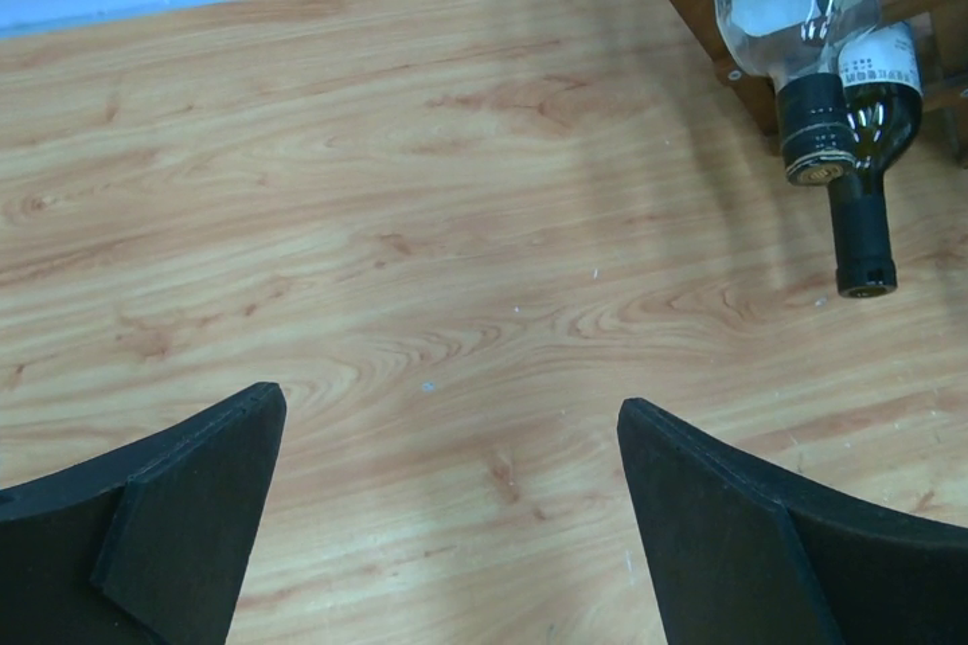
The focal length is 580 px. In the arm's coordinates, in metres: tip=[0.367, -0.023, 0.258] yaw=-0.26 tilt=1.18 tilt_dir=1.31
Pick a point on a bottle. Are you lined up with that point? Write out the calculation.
Bottle: at (878, 57)
Where the gripper would land if it went straight down: (450, 469)
Gap right in the image ≈ 0.244 m
Gap up in the image ≈ 0.229 m
Image right, in the arm's axes = (cos(yaw), sin(yaw)) = (cos(-0.26), sin(-0.26)) = (0.966, -0.257)
Image up, in the arm's axes = (-sin(yaw), cos(yaw)) = (0.257, 0.966)
Move = gap right * image right + gap up * image up = 0.244 * (0.966, -0.257) + 0.229 * (0.257, 0.966) = (0.295, 0.159) m
New position = tip + move = (0.367, -0.023) + (0.295, 0.159) = (0.662, 0.136) m
Length of the move = sqrt(0.295^2 + 0.159^2) = 0.335 m
Lined up (within 0.02 m)? 0.335 >= 0.02, so no
